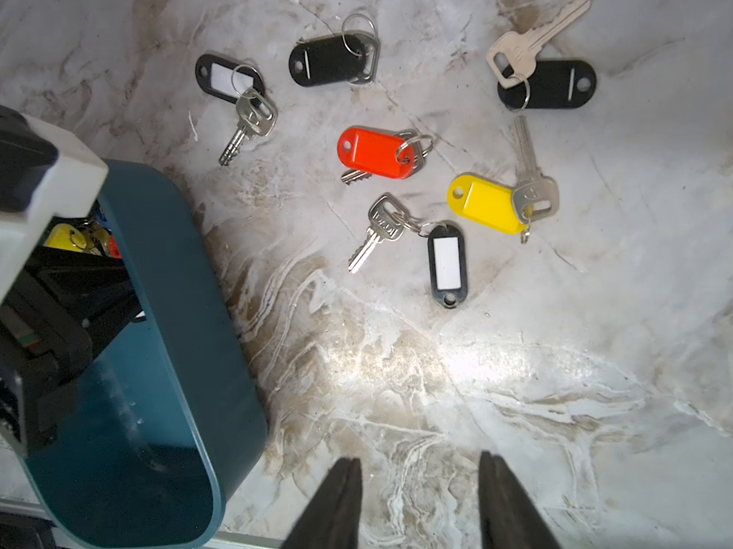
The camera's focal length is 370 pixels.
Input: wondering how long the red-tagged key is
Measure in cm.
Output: Approximately 5.0 centimeters.
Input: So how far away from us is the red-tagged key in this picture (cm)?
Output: Approximately 21.7 centimeters.
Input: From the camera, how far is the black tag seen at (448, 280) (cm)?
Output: Approximately 22.3 centimeters.
